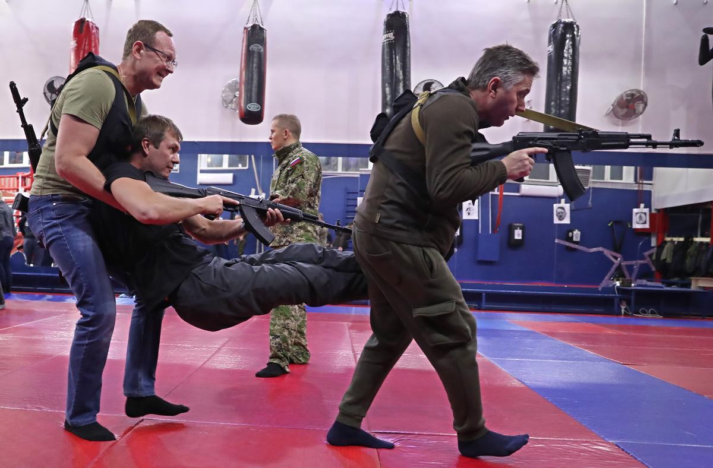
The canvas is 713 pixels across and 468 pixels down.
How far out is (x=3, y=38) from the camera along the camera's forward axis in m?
7.54

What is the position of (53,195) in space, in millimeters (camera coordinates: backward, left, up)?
(-2275, 1304, 165)

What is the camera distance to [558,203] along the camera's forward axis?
1063 centimetres

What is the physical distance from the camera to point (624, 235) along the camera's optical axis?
1066 centimetres

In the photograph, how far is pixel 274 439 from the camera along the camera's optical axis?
2.38 m

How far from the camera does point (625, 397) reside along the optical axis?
3479 mm

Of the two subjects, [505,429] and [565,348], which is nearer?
[505,429]

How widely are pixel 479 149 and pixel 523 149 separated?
0.24 meters

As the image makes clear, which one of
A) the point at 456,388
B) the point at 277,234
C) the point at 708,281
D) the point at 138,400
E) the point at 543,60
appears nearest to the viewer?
the point at 456,388

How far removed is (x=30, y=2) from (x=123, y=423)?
743cm

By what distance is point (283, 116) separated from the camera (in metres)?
3.99

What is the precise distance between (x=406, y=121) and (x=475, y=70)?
1.16 ft

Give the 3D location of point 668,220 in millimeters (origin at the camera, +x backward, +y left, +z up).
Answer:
(-10953, -6462, 290)

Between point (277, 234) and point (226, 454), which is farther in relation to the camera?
point (277, 234)

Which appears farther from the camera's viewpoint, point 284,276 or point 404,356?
point 404,356

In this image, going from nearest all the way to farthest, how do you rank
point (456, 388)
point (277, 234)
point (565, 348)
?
point (456, 388)
point (277, 234)
point (565, 348)

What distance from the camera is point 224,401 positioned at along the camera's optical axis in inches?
117

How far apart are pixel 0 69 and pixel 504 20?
23.4ft

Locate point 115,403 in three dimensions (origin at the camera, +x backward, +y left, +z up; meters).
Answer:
(-2.86, 1.30, -0.92)

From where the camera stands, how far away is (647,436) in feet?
8.71

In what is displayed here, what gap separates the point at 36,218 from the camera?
7.58 feet

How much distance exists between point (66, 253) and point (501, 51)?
196 cm

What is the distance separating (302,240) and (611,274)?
331 inches
